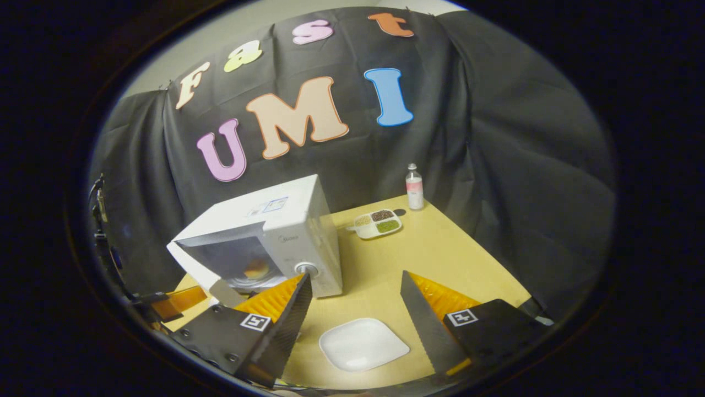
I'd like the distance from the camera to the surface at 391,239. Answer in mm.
528 millimeters or so.

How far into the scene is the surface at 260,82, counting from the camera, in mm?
I'd say 483 millimeters.

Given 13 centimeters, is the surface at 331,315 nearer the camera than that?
no

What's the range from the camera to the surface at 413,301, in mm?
Around 105 millimeters.

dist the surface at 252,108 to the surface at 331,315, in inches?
32.5 inches or so.

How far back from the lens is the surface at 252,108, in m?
It's about 0.529 meters away.

